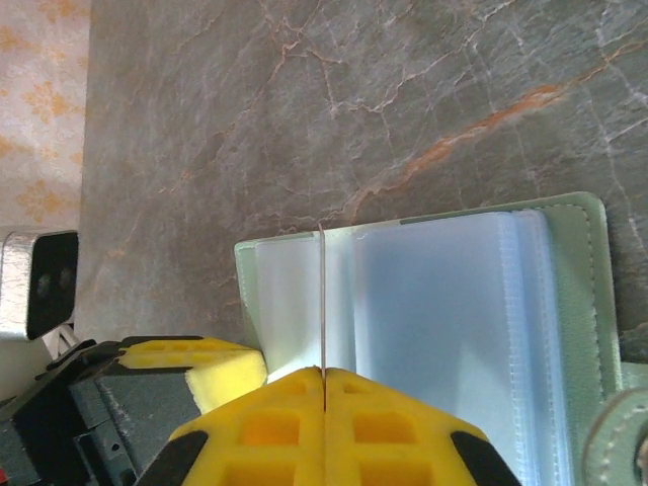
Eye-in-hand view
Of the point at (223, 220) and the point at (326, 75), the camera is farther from the point at (223, 220).
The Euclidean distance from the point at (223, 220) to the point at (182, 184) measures 6.7 cm.
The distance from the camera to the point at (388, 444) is 6.1 cm.
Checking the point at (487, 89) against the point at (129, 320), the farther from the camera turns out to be the point at (129, 320).
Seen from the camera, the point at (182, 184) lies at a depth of 28.0 cm.
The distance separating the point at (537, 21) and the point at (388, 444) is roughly 11.6 cm.
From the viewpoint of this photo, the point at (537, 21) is 10.9 cm away.
